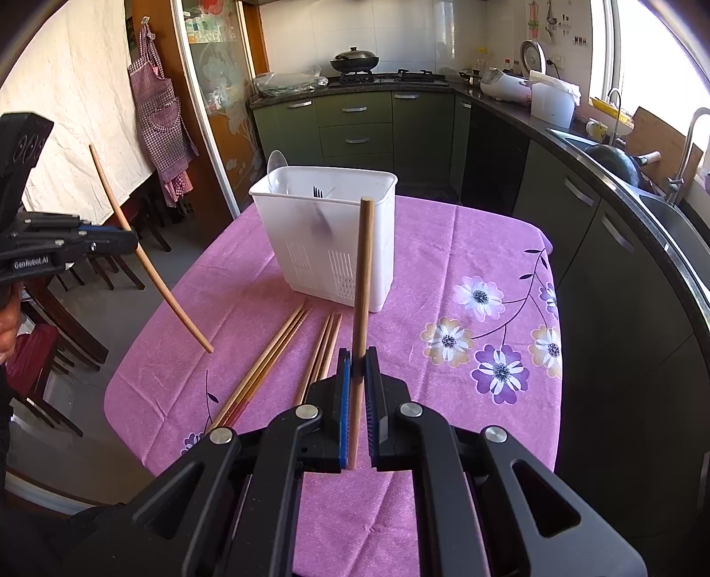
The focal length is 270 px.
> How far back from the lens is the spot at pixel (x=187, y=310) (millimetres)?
Its depth is about 368 mm.
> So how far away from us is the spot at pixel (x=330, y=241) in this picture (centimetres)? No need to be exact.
Its depth is about 26 cm.
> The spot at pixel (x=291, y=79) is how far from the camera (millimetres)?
About 1323 mm from the camera.
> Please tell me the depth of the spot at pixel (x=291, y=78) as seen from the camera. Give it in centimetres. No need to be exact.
Its depth is about 132 cm.
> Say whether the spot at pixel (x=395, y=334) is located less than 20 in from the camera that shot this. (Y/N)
Y
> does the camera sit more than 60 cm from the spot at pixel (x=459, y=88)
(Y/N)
Y
